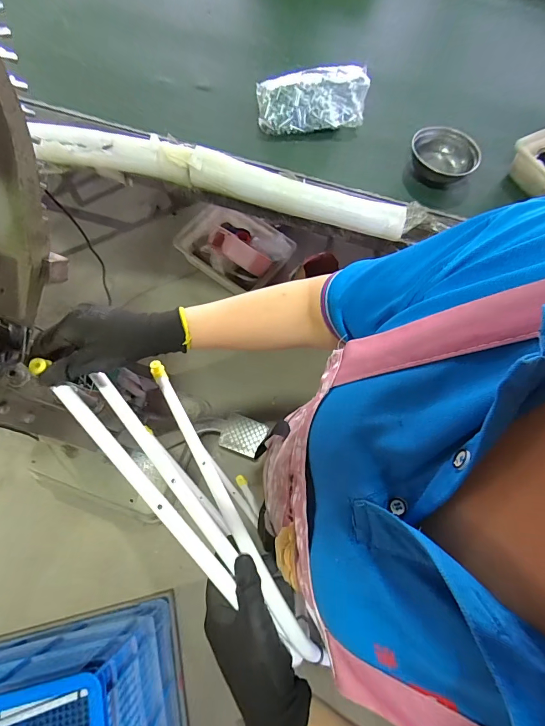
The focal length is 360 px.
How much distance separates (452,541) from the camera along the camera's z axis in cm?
19.4

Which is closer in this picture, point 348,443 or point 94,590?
point 348,443

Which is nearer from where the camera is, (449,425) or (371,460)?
(449,425)

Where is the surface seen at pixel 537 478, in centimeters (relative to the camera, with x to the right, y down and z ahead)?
(12.6, 5.5, 17.1)

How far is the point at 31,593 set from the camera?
1.240 metres

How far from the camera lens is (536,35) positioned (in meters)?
1.068

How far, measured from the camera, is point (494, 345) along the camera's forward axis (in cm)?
20.4

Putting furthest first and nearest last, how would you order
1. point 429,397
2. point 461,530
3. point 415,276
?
point 415,276 > point 429,397 > point 461,530

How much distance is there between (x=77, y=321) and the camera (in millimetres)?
357

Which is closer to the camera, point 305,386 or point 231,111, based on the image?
point 231,111

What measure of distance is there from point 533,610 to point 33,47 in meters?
1.477

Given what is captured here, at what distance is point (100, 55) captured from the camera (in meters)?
0.990

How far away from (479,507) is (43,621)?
61.62 inches

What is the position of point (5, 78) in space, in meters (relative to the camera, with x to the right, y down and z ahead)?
(-0.160, -0.171, 0.216)

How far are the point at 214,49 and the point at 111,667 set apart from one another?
1.502 metres

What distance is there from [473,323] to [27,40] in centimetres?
136.9

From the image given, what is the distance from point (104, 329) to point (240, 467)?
113.2 centimetres

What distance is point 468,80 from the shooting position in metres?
1.079

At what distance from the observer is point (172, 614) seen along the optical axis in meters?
1.142

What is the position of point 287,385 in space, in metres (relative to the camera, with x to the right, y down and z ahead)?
(0.063, 0.092, 1.511)

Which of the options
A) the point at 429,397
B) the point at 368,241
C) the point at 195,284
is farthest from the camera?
the point at 195,284

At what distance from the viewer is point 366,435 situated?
233 mm

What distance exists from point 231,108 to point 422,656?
1.124 metres
